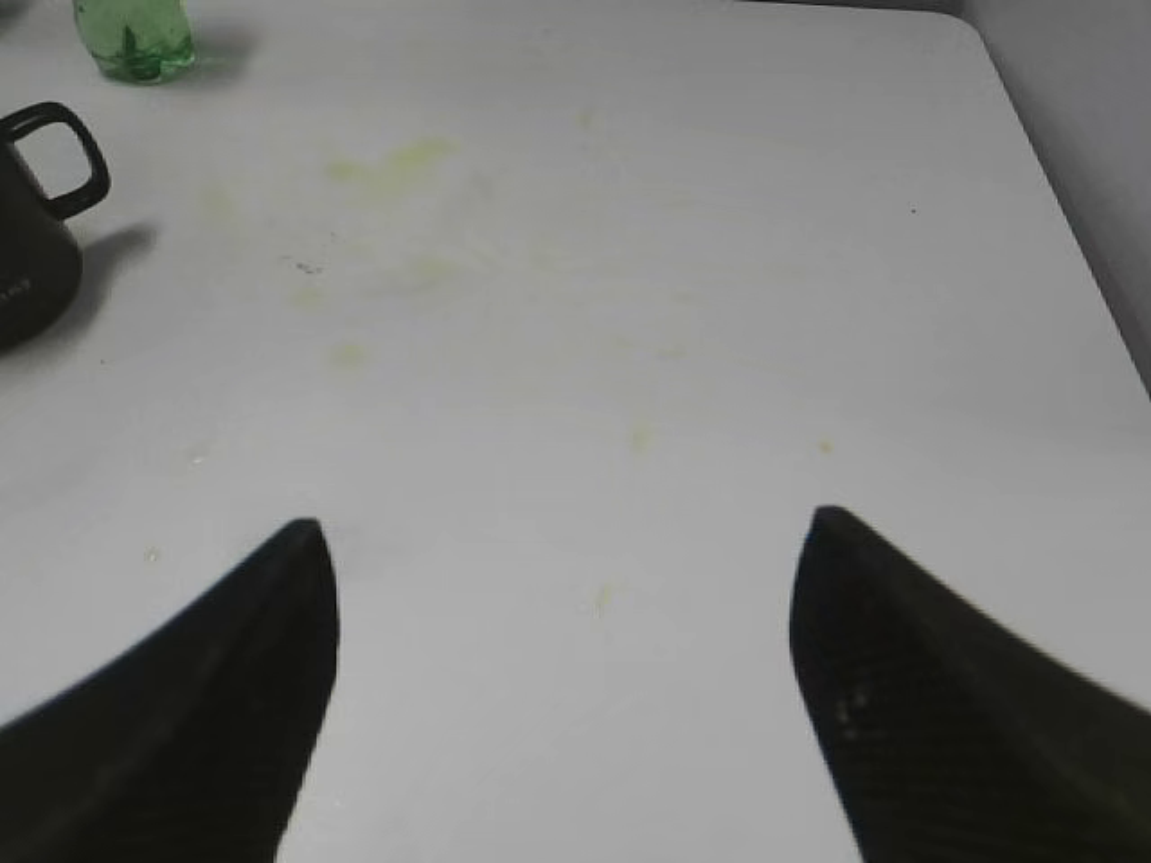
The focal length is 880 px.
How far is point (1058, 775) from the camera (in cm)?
6.5
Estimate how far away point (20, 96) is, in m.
0.521
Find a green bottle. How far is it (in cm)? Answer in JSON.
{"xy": [135, 36], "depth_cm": 51.5}
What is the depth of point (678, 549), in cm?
35.1
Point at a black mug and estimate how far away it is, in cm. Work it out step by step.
Position in the image: (36, 216)
Edges: (55, 103), (55, 320)
Apparent span = 320 - 103 = 217 px
Physical span ≈ 9.6 cm
Distance from the camera = focal length × physical span / apparent span = 880 × 9.6 / 217 = 38.9 cm
